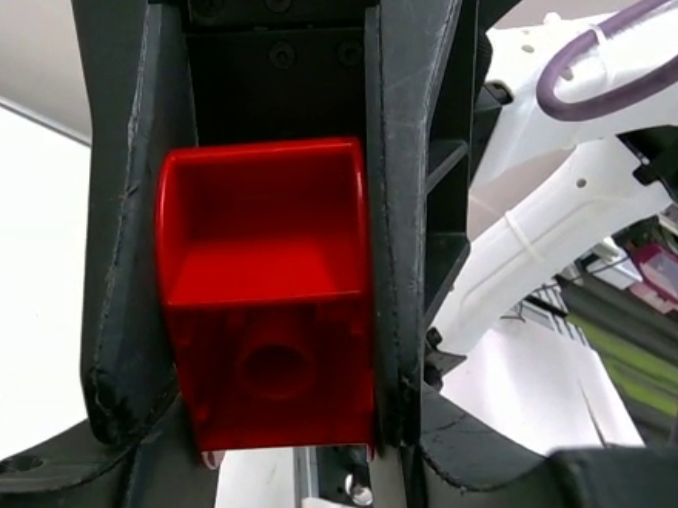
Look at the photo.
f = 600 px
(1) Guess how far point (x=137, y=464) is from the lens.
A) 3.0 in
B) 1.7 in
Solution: A)
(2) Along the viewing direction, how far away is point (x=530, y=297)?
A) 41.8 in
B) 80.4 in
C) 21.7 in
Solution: A)
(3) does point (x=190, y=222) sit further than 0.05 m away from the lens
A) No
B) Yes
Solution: B)
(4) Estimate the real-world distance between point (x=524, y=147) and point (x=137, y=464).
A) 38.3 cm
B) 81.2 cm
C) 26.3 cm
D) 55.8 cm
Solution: C)
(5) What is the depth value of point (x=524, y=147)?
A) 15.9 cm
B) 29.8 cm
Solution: B)
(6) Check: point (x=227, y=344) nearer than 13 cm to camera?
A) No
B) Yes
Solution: B)
